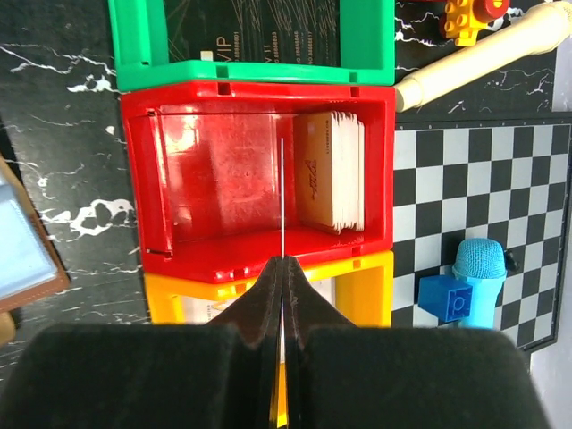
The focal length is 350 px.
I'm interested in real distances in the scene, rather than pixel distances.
Pixel (314, 307) lies at a distance from pixel (206, 397) of about 0.063 m.
The z-distance from the camera to pixel (510, 77) is 0.399 m.
Measured from the camera, pixel (145, 113) is 0.214 m away.
Of pixel (314, 307) and pixel (206, 397), the one in front from the camera's view is pixel (206, 397).
The estimated distance from pixel (510, 77) to pixel (145, 113) is 0.403 m.
Of pixel (547, 262) and pixel (359, 227), the camera is closer to pixel (359, 227).
